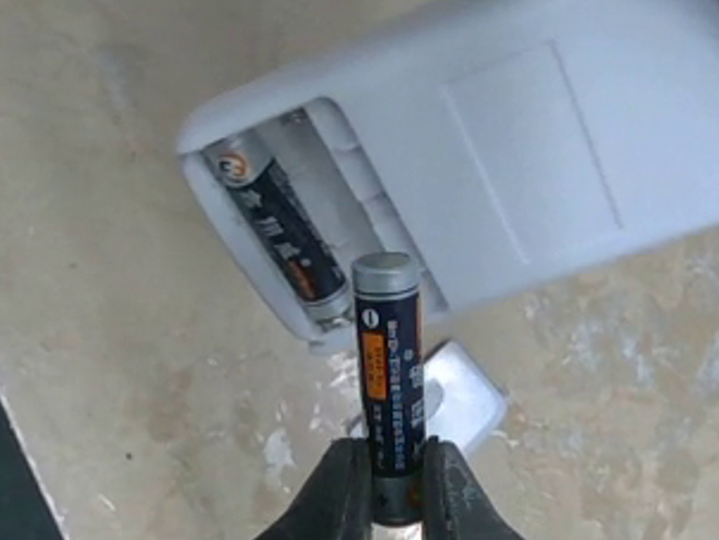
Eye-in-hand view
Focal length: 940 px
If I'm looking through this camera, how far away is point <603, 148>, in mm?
Roughly 152 millimetres.
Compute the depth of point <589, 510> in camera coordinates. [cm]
Approximately 33.9 centimetres.
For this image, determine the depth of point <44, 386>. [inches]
Depth: 11.5 inches.
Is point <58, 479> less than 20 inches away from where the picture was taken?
Yes
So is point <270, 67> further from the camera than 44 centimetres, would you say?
No
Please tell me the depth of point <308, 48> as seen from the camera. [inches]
Depth: 12.2 inches.
